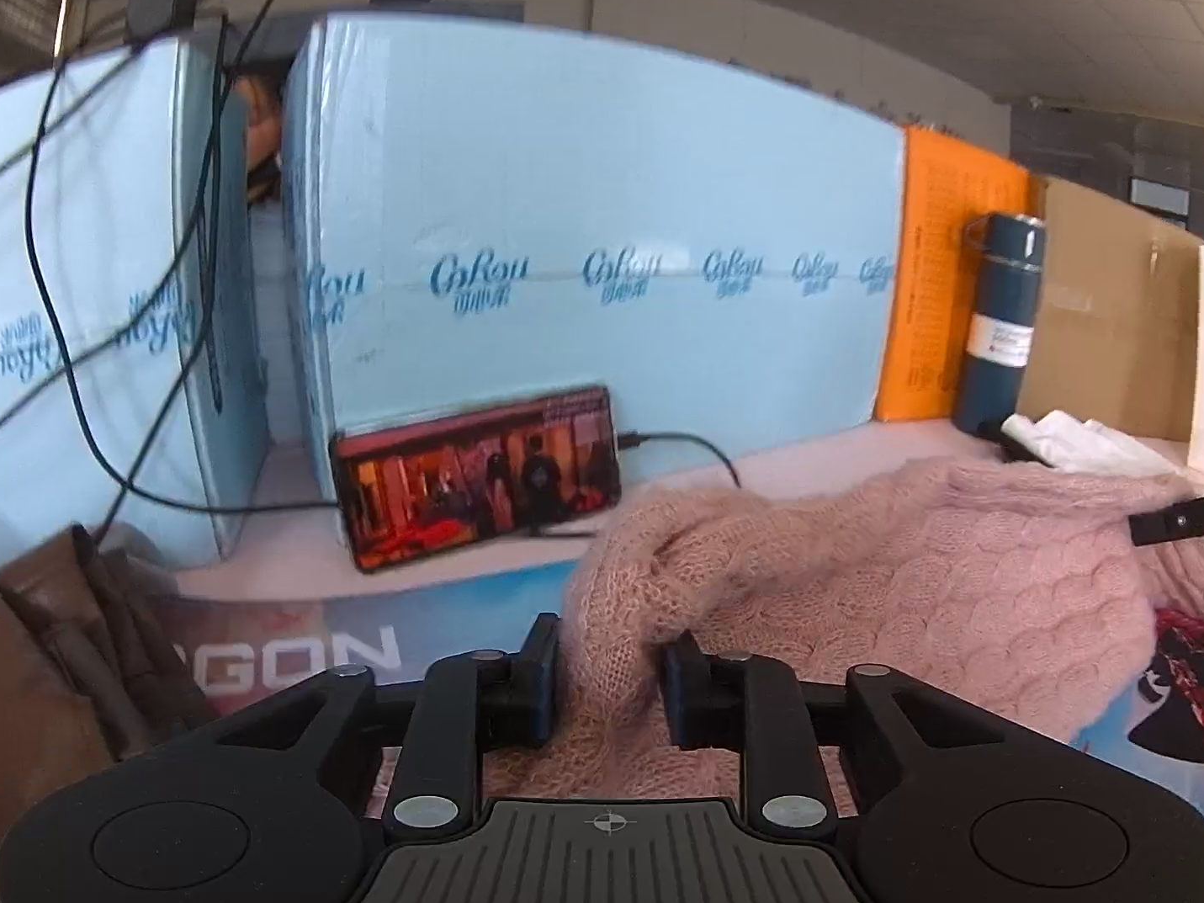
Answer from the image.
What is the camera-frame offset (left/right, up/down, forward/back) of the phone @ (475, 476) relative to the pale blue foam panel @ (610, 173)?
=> Left: 70mm / down: 165mm / forward: 5mm.
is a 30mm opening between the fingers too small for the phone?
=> Yes.
